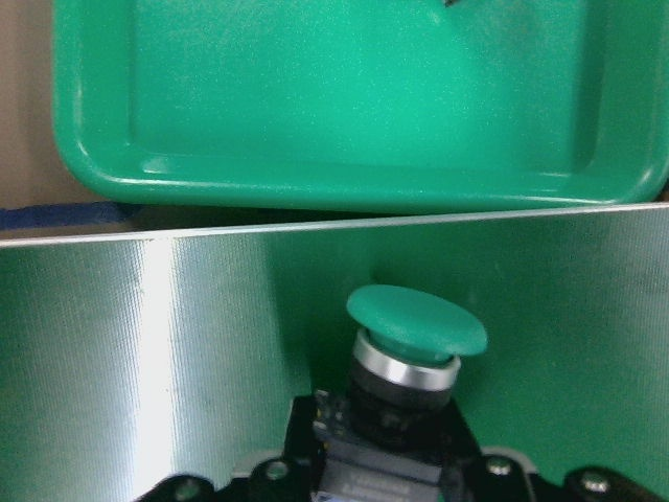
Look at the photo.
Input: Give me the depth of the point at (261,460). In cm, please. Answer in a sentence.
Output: The distance from the camera to the point at (261,460) is 11.3 cm.
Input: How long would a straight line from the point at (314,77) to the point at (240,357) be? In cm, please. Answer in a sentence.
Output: Measured in 3D, the distance from the point at (314,77) to the point at (240,357) is 12.5 cm.
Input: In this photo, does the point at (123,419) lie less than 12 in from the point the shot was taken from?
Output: yep
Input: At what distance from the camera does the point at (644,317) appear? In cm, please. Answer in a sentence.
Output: The point at (644,317) sits 16.1 cm from the camera.
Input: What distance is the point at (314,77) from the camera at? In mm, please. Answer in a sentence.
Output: From the lens, the point at (314,77) is about 213 mm away.
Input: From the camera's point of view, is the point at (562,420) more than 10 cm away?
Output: yep
